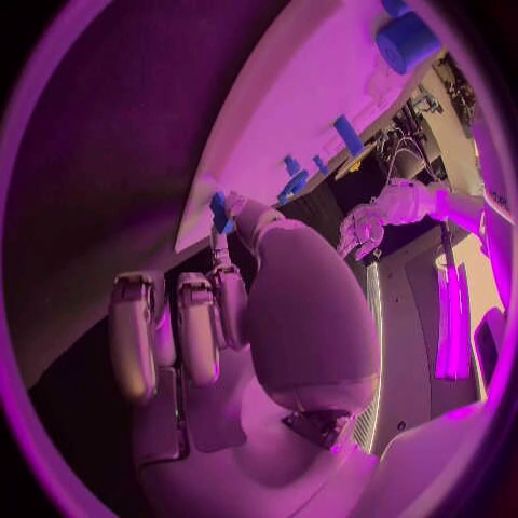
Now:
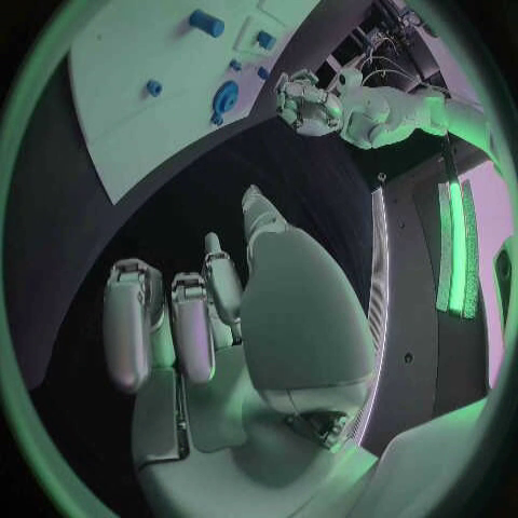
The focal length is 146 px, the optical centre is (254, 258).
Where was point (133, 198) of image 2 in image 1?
[189, 248]
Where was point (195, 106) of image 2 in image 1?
[279, 183]
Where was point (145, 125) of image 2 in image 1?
[247, 186]
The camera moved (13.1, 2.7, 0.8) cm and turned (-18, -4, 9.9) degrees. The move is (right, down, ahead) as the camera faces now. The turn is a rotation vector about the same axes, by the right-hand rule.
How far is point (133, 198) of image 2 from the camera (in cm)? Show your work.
Same point in image 1: (189, 248)
Lens distortion: too large to triangulate
Depth ≈ 20.7 cm
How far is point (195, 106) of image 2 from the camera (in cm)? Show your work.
Same point in image 1: (279, 183)
Lens distortion: too large to triangulate
Depth ≈ 18.1 cm
